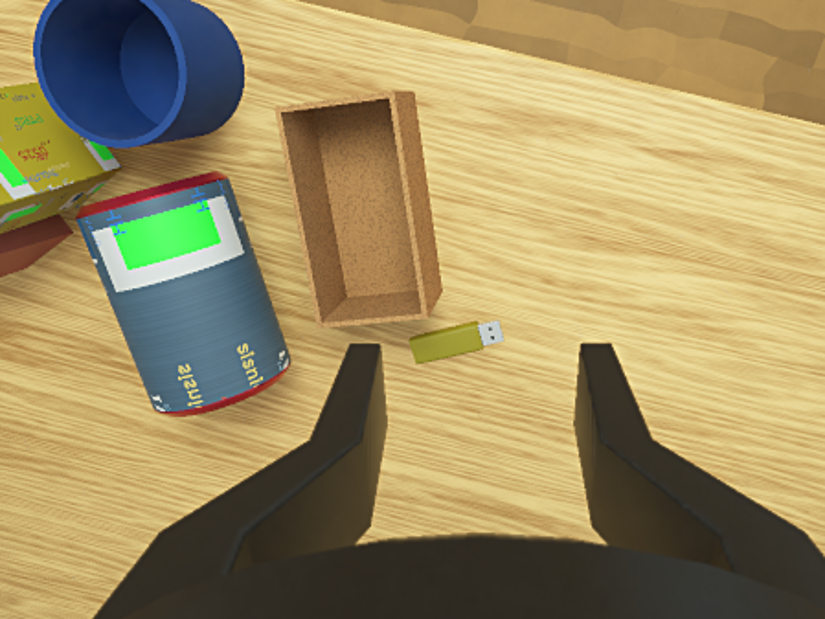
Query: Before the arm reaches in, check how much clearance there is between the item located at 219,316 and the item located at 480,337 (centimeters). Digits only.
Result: 6.4
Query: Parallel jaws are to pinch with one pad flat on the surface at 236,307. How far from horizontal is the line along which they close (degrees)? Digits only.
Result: 32
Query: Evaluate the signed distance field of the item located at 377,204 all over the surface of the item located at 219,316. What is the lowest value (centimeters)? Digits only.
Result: 2.8
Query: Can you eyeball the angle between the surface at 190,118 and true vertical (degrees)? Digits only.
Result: 0
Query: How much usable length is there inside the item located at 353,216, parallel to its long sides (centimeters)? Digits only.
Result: 10.1
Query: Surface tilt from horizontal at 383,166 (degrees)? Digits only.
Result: 0
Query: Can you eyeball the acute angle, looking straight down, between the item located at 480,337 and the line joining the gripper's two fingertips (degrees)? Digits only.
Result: 15
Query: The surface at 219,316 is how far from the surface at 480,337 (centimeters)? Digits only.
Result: 13.6
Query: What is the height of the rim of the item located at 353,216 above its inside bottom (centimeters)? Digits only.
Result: 4.8
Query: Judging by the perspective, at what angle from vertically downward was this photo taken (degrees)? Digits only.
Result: 19
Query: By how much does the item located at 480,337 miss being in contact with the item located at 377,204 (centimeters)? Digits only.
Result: 2.0
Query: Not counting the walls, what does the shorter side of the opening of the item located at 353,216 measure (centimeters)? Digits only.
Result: 5.1
